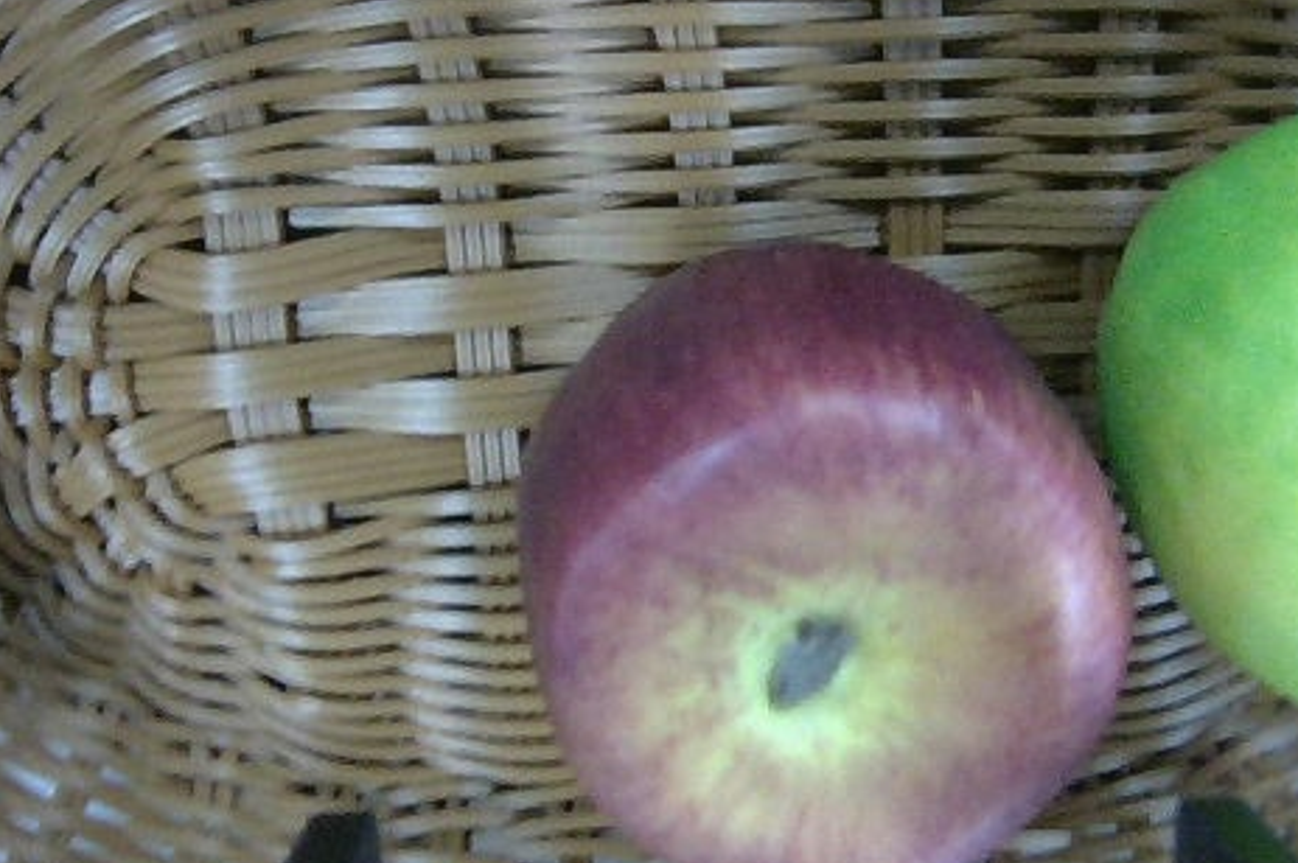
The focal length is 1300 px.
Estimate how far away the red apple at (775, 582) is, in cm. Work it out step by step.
Actual size ~ 6.7 cm
Edge pixels: (533, 629), (1117, 517)
Apparent size = sqrt((1117 - 533)**2 + (629 - 517)**2) = 595 px
Distance = focal length * actual size / apparent size = 1300 * 6.7 / 595 = 14.6 cm
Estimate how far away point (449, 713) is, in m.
0.218
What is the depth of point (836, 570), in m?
0.139
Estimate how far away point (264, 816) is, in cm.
21.7
